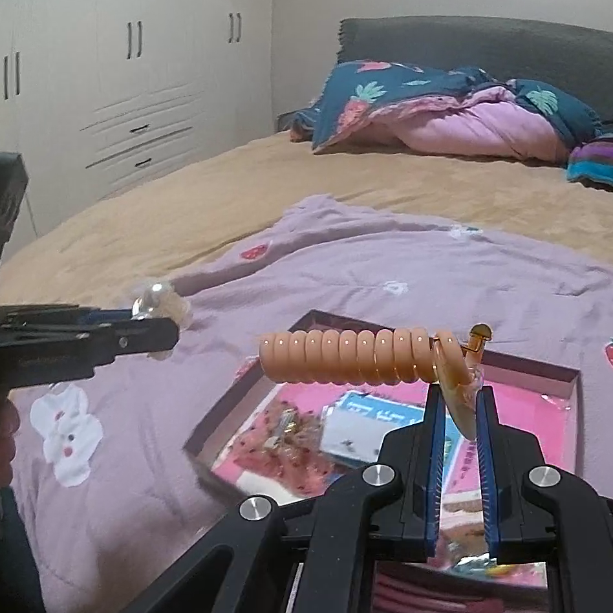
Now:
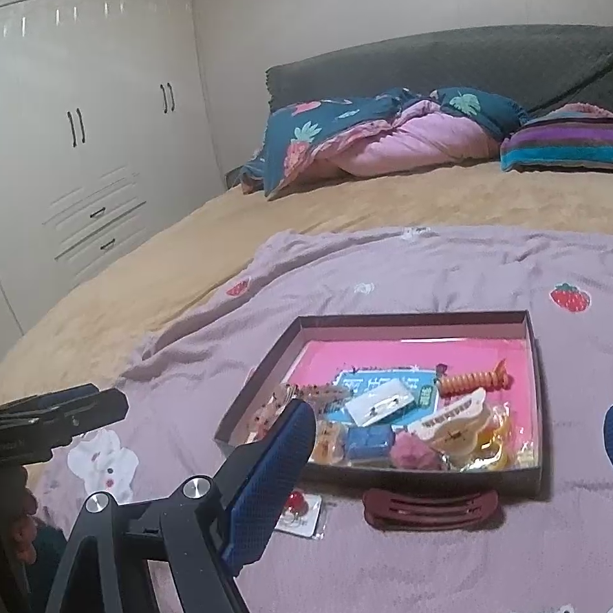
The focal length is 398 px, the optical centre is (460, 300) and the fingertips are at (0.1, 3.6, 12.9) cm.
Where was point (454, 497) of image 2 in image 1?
[452, 594]
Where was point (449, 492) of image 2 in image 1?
[448, 589]
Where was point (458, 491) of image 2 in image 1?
[459, 590]
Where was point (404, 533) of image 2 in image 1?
out of view
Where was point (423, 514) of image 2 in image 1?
[412, 605]
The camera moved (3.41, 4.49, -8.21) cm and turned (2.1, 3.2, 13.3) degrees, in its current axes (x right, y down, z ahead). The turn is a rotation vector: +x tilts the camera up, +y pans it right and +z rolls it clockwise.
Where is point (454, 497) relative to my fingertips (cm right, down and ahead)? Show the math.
Same point in image 1: (452, 594)
Lens distortion: too large to triangulate
Depth ≈ 28.7 cm
Right of the camera ≈ -0.5 cm
Down from the camera ≈ 15.6 cm
From the fingertips = (right, down, depth) - fingertips = (-0.5, 15.6, 28.7) - (0.1, 3.6, 12.9) = (-0.6, 12.0, 15.8) cm
Is that point where the fingertips would close? no
